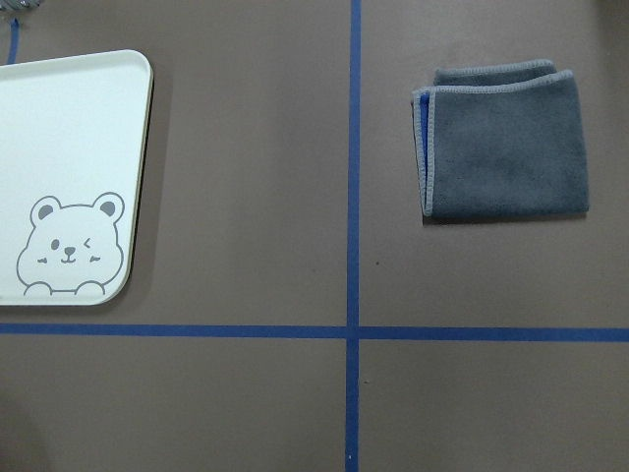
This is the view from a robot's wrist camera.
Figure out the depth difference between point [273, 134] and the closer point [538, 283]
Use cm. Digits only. 7.8
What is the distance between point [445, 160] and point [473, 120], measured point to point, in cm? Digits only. 4.4
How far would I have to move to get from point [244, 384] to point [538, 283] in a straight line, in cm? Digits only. 24.7
